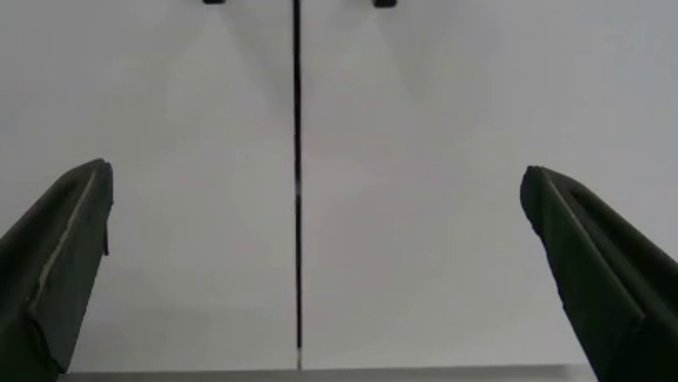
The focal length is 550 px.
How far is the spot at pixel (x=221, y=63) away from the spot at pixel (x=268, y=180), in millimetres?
About 96 millimetres
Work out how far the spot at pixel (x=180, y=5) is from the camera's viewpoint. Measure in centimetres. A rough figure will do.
About 26 centimetres
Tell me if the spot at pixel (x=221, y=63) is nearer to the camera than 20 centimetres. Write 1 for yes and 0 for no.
0
